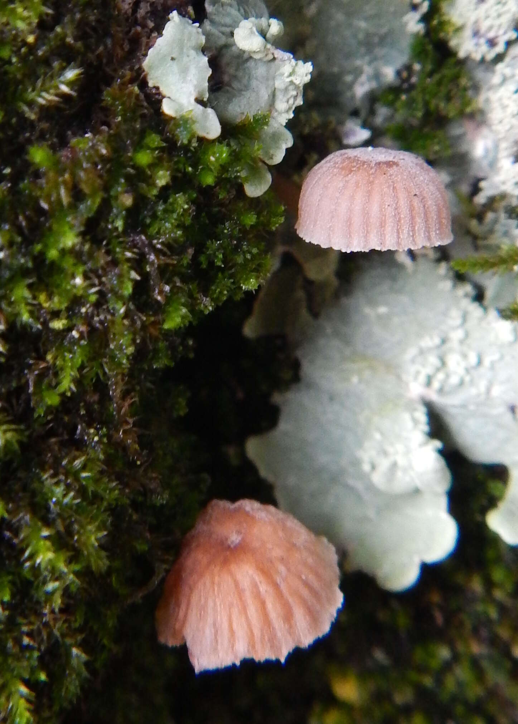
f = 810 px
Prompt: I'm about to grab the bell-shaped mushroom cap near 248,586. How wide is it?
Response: Approx. 0.01 metres.

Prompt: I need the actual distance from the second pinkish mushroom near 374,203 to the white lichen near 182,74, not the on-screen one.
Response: Approx. 0.01 metres.

